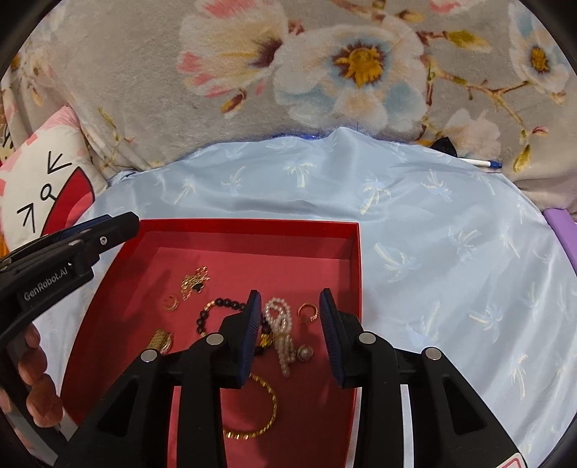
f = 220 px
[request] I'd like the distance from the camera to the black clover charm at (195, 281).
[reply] 8 inches
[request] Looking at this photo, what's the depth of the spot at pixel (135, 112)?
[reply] 12 inches
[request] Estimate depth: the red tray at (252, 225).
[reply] 8 inches
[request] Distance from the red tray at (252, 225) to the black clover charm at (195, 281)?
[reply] 3 inches
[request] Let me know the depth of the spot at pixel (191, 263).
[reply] 9 inches
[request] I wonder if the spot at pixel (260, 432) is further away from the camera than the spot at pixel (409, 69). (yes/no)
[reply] no
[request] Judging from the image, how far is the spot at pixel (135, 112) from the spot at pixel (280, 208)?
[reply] 14 inches
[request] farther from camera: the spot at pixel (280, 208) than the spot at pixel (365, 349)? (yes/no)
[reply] yes
